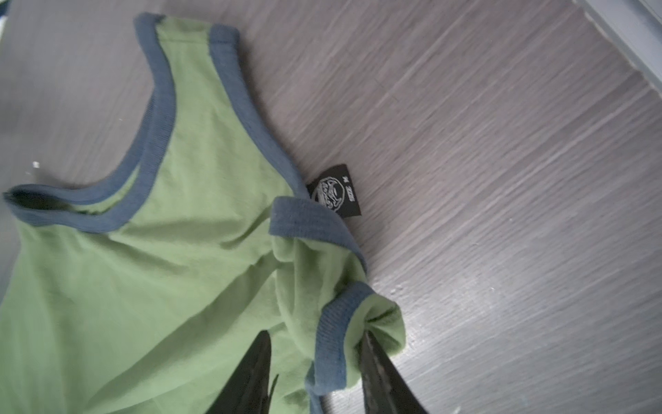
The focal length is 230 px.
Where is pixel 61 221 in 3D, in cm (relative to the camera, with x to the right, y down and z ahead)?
(-27.5, 1.3, 24.3)

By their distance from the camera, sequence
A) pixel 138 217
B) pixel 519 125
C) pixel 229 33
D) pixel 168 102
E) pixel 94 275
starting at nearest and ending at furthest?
pixel 519 125
pixel 229 33
pixel 168 102
pixel 138 217
pixel 94 275

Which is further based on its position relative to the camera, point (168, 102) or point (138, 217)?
point (138, 217)

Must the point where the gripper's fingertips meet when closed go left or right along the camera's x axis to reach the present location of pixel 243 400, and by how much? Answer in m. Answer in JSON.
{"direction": "left", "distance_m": 0.024}

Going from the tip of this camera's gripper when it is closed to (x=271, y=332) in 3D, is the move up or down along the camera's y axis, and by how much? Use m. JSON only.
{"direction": "down", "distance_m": 0.043}

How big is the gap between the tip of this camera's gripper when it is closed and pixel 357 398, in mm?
137

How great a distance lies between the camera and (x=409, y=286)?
0.535ft

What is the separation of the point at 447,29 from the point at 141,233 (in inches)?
11.07

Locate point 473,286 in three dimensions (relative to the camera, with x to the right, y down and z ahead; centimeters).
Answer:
(9.9, 4.8, 15.1)

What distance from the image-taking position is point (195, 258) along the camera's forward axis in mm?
203

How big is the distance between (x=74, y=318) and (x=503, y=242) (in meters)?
0.43

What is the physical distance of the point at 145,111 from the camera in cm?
19.8

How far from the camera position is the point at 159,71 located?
0.18m

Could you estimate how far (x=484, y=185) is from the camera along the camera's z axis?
14.1 cm

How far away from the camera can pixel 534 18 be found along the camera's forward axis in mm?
123

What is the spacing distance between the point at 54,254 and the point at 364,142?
355 millimetres

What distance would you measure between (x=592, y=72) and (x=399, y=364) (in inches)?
7.91

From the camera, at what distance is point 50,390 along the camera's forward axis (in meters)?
0.28

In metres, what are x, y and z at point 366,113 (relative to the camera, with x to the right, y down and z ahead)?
(0.029, -0.058, 0.154)

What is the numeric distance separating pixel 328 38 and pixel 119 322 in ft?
1.09

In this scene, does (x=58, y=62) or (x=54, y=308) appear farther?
(x=54, y=308)

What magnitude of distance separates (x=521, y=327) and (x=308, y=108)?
194 mm

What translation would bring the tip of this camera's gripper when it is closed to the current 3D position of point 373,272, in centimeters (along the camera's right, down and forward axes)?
(3.6, -0.7, 7.3)

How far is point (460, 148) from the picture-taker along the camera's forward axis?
142 millimetres

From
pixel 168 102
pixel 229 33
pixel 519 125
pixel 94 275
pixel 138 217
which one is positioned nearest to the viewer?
pixel 519 125

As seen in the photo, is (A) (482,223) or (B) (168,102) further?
(B) (168,102)

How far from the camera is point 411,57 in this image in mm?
142
